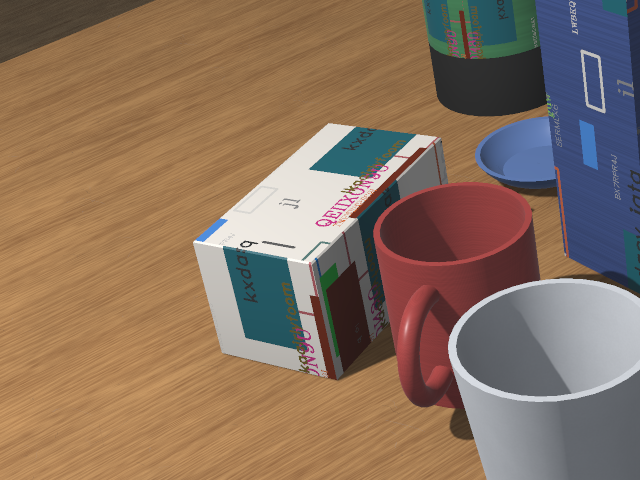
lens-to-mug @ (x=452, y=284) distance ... 25.9 inches
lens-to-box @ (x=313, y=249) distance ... 27.8 inches
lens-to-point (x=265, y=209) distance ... 29.4 inches
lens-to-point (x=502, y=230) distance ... 28.1 inches
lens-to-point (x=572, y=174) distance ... 29.5 inches
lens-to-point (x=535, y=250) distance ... 26.9 inches
